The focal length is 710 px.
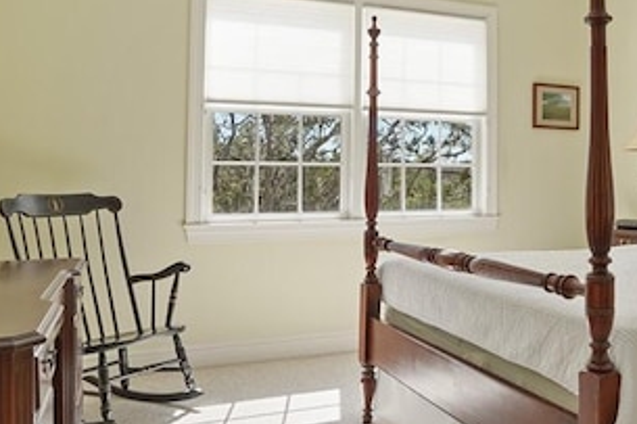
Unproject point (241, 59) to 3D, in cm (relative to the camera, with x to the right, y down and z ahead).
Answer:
(-42, -86, 411)

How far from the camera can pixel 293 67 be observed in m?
4.18

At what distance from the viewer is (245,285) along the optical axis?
4.09 metres

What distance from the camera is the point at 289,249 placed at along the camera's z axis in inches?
164

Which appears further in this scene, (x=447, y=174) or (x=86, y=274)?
(x=447, y=174)

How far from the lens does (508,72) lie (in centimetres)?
461

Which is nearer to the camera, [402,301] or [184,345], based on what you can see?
[402,301]

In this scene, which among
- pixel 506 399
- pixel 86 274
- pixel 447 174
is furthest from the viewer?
pixel 447 174

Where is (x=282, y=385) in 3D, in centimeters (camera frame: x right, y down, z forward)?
(-17, 88, 361)

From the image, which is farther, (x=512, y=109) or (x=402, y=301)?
(x=512, y=109)

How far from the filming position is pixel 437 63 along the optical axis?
176 inches

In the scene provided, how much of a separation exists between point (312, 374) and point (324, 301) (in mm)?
556

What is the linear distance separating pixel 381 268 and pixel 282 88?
5.04 ft

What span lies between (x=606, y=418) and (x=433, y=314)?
1.01m

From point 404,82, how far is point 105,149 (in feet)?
5.84

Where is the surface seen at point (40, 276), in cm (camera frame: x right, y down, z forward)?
(-67, 16, 183)

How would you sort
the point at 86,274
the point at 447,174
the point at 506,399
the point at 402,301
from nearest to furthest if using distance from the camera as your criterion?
the point at 506,399, the point at 402,301, the point at 86,274, the point at 447,174

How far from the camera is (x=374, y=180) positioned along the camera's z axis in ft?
10.2

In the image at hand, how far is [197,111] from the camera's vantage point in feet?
13.2

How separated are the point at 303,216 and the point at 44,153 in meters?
1.39

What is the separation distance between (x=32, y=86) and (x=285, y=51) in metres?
1.33

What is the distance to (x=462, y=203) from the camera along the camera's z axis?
4.61 meters

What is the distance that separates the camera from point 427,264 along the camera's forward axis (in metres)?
2.68
